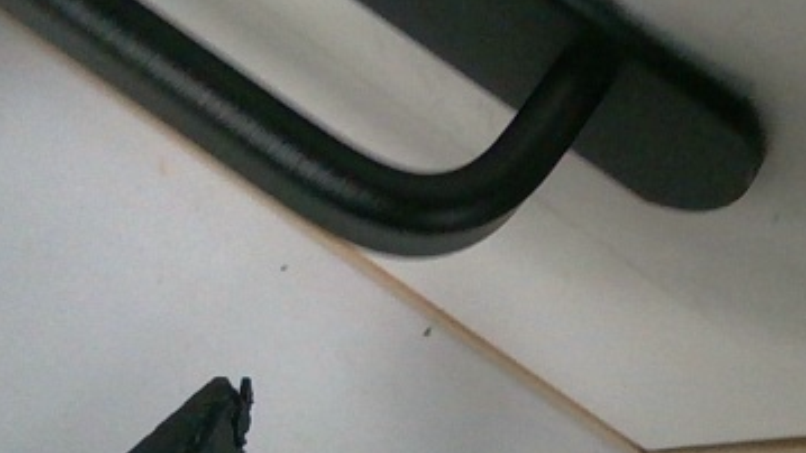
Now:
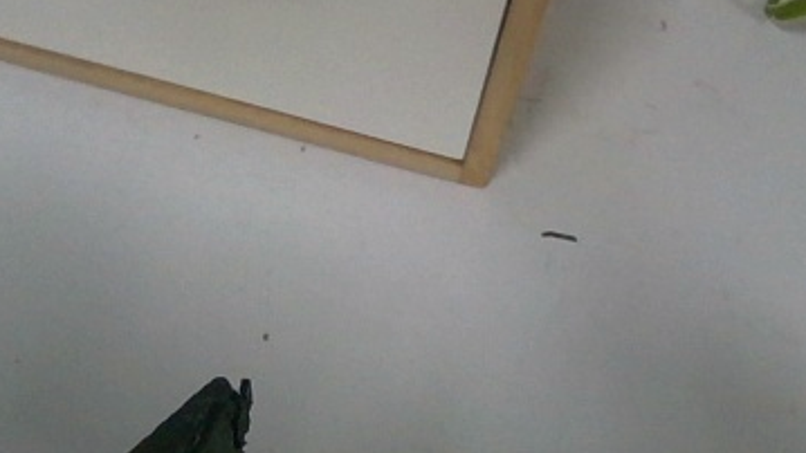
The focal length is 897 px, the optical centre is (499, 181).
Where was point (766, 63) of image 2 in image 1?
out of view
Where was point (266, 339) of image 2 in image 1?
out of view
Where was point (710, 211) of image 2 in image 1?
out of view
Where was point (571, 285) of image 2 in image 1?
out of view
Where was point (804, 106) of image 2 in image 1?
out of view
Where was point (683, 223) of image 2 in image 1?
out of view
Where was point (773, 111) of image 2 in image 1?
out of view
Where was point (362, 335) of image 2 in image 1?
out of view
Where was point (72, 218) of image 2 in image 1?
[72, 360]
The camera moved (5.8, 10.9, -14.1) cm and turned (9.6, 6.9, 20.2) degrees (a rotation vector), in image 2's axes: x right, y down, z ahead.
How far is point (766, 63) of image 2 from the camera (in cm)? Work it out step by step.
Match in image 1: out of view, so can't triangulate
Depth by eye ≈ 47.6 cm
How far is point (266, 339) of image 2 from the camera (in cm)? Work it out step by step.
Match in image 1: out of view, so can't triangulate
Depth by eye ≈ 33.4 cm
